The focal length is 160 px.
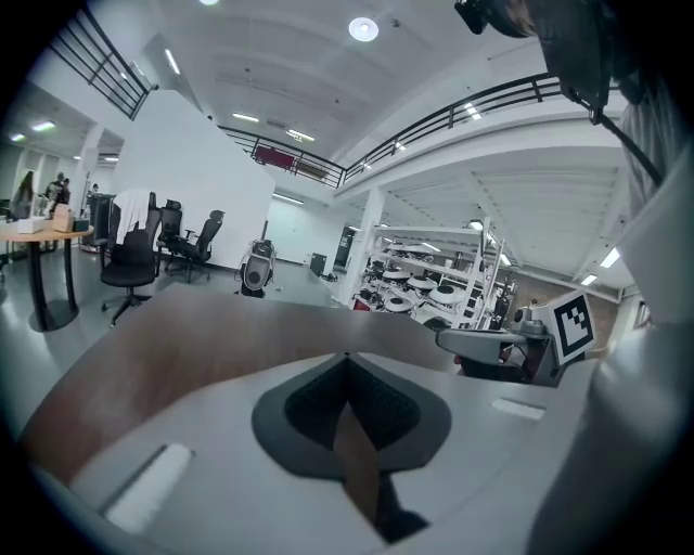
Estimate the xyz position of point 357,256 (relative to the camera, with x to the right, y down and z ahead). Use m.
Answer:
(0.211, -0.305, 2.991)

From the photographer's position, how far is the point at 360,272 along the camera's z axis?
2947 millimetres

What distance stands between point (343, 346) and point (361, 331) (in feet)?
0.50

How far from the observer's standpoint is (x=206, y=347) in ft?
0.87

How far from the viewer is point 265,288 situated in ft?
8.89

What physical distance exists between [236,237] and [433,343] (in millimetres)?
3488

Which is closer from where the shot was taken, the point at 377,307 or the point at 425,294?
the point at 425,294

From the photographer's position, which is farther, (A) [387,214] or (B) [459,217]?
(A) [387,214]

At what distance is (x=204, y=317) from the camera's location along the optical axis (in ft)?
1.17

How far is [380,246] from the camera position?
2849 millimetres

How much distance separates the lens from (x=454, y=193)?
7.849ft

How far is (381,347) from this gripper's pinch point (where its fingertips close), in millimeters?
451

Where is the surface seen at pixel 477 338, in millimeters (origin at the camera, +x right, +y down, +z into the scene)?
(144, 72, 144)

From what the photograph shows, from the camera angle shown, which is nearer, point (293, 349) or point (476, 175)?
point (293, 349)

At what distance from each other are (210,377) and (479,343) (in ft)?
1.31

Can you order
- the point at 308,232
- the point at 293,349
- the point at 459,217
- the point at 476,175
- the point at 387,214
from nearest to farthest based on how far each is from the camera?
the point at 293,349 → the point at 476,175 → the point at 459,217 → the point at 387,214 → the point at 308,232

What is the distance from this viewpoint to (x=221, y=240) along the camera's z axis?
2.70 m

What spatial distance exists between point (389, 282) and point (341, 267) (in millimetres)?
3941

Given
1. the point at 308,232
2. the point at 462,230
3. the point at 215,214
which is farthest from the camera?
the point at 308,232

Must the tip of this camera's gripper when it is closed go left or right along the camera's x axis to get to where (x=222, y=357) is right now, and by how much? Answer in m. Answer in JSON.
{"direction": "left", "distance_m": 0.256}

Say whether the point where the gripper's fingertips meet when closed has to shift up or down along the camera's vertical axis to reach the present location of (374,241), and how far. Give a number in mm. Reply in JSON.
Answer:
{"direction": "up", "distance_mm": 638}

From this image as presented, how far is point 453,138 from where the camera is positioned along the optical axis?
1.32m

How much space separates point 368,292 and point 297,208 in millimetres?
4046

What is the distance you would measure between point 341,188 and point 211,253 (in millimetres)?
3563

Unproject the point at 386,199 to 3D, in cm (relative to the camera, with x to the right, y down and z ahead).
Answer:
(98.9, -177.3, 372.6)

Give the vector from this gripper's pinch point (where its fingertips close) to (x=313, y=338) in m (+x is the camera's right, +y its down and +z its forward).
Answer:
(-0.101, 0.139, 0.343)

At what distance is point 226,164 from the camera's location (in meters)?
2.35
